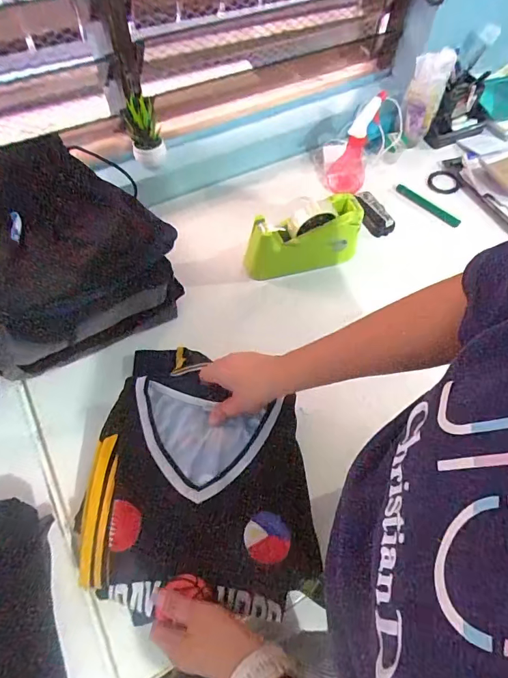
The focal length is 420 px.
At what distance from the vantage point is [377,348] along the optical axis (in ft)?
1.435

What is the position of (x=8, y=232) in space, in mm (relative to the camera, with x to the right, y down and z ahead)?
(-318, -138, 538)

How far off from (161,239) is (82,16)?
0.360 metres

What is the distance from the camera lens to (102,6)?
0.589m

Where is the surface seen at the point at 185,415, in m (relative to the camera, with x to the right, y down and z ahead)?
(-0.085, 0.094, 0.514)

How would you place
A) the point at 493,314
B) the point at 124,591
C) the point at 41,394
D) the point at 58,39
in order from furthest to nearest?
the point at 58,39
the point at 41,394
the point at 124,591
the point at 493,314

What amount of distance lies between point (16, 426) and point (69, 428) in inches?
2.96

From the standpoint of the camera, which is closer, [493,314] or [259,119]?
[493,314]

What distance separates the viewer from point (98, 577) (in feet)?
1.559

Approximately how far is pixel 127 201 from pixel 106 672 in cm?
58.0

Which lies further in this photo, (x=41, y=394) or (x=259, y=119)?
(x=259, y=119)

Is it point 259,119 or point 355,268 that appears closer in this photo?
point 355,268

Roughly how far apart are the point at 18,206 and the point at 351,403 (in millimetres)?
538

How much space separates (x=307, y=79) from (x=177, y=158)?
1.174 feet

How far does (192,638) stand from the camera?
0.397 metres

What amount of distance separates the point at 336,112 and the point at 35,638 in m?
1.020

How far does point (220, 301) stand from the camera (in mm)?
707

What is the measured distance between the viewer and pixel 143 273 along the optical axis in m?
0.618

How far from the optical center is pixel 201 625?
15.72 inches

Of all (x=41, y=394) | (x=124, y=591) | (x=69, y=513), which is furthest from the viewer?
(x=41, y=394)

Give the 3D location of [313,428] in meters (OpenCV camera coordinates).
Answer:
(0.092, 0.137, 0.641)

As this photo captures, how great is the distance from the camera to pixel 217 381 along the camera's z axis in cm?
50.8

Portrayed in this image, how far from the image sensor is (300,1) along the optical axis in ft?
2.678
